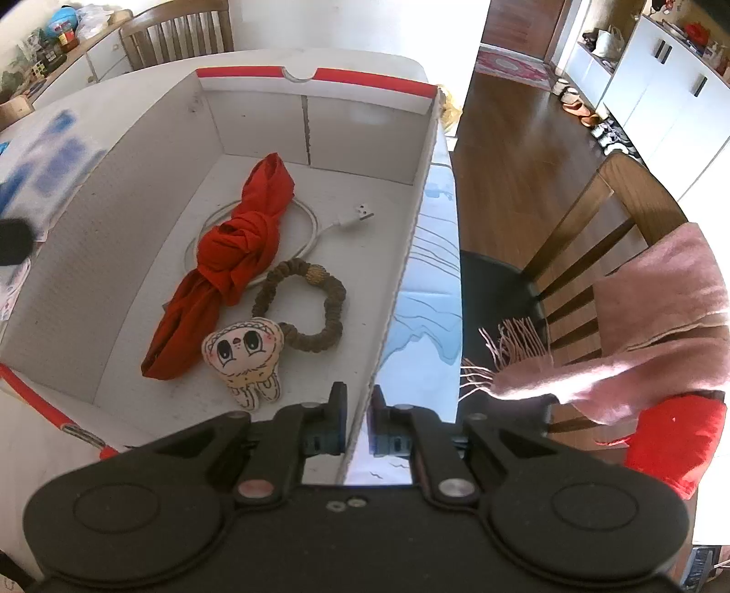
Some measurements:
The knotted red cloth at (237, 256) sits 8.5 inches from the camera.
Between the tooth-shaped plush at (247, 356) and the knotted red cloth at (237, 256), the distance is 2.7 inches.
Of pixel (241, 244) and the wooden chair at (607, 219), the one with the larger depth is the wooden chair at (607, 219).
